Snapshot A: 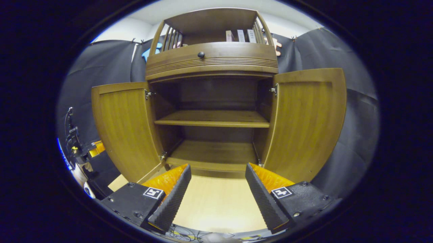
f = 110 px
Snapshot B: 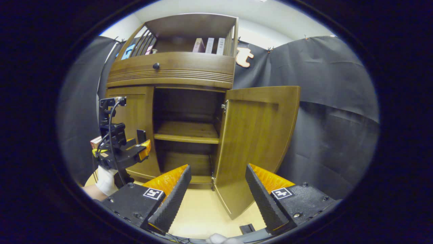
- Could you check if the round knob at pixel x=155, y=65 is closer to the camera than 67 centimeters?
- yes
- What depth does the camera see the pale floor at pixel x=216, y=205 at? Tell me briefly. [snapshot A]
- 36.1 centimeters or so.
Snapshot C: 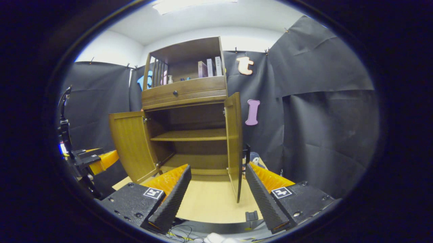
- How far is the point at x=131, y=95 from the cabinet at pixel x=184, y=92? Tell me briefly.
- Roughly 99.9 centimeters.
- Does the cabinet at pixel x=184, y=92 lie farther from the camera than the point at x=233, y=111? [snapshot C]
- yes
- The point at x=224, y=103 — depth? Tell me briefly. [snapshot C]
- 52.9 centimeters.
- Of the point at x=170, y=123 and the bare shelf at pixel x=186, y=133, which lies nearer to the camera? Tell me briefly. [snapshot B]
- That would be the bare shelf at pixel x=186, y=133.
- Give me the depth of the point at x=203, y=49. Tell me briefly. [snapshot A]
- That's 32.4 centimeters.
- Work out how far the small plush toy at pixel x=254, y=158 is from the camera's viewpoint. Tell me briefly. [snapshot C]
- It's about 63.1 centimeters away.
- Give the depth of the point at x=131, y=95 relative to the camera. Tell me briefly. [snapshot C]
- Its depth is about 97.6 centimeters.
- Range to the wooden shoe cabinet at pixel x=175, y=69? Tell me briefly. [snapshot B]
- I'd say 31.9 centimeters.
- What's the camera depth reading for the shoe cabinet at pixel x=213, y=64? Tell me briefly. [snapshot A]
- Roughly 33.9 centimeters.
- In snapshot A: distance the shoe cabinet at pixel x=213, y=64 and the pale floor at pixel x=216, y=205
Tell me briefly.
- Roughly 68.1 centimeters.
